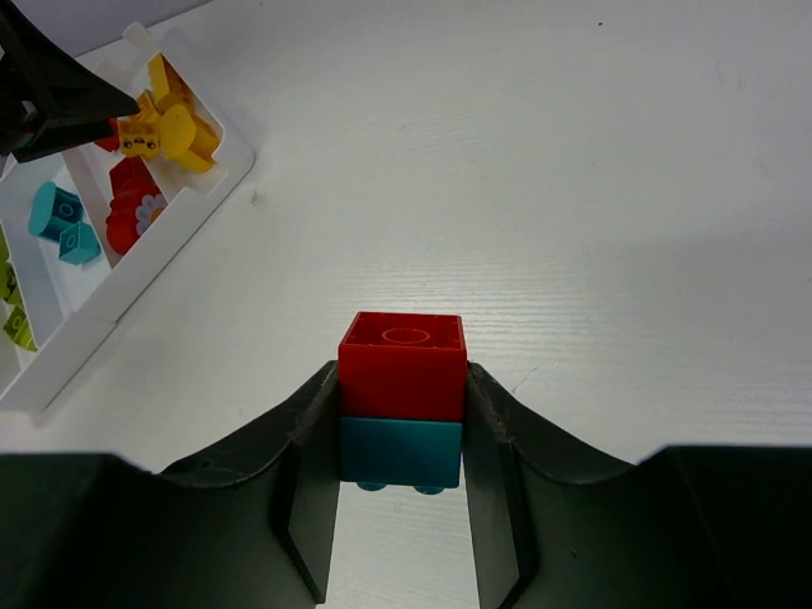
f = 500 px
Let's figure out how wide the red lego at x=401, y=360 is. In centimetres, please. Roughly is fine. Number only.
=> 3
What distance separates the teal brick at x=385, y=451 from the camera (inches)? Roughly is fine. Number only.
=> 5
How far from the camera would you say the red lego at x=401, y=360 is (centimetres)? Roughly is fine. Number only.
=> 12
